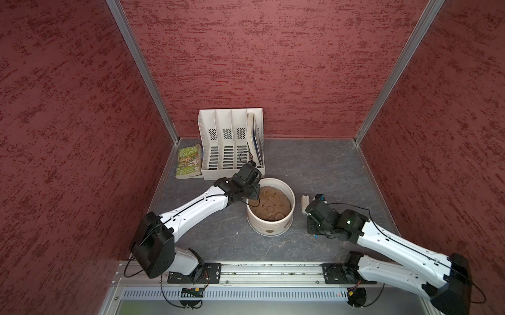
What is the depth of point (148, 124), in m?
0.977
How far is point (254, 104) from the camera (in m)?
1.078
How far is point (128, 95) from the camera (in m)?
0.825
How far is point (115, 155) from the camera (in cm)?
74.8
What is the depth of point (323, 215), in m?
0.587
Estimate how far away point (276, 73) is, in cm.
92.6
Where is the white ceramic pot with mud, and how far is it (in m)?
(271, 215), 0.800 m
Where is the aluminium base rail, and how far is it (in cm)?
(232, 273), 76.9 cm
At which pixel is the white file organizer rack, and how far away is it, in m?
(233, 138), 1.139 m
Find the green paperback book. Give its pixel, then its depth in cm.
(188, 165), 104.9 cm
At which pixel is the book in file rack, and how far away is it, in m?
(254, 140), 0.920 m
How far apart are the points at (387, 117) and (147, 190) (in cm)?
130.7
